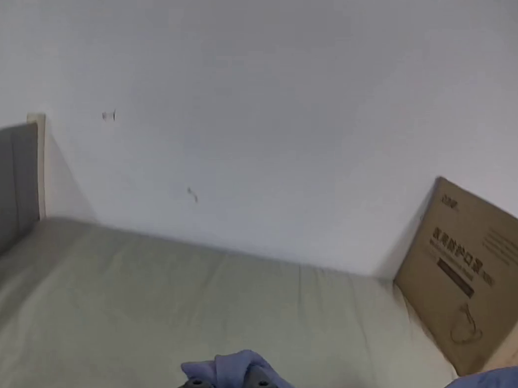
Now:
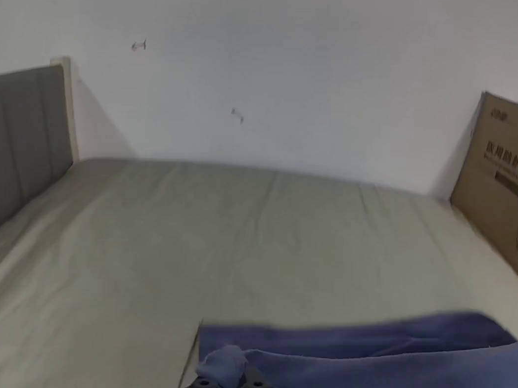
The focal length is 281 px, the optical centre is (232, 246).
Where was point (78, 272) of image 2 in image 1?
[34, 346]
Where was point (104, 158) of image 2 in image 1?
[68, 217]
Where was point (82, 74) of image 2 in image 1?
[55, 132]
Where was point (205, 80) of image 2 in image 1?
[166, 158]
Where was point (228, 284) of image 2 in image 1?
[156, 373]
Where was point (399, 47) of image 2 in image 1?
[356, 136]
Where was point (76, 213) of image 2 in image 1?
[36, 282]
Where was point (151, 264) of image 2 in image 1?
[94, 347]
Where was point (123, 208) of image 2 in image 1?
[77, 283]
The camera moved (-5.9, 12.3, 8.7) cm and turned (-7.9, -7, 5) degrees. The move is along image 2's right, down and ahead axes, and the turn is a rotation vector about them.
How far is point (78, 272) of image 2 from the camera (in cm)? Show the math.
Same point in image 1: (34, 346)
Lens distortion: too large to triangulate
Depth by eye ~ 43.8 cm
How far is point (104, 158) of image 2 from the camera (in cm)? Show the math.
Same point in image 1: (68, 217)
Lens distortion: too large to triangulate
Depth by eye ~ 91.6 cm
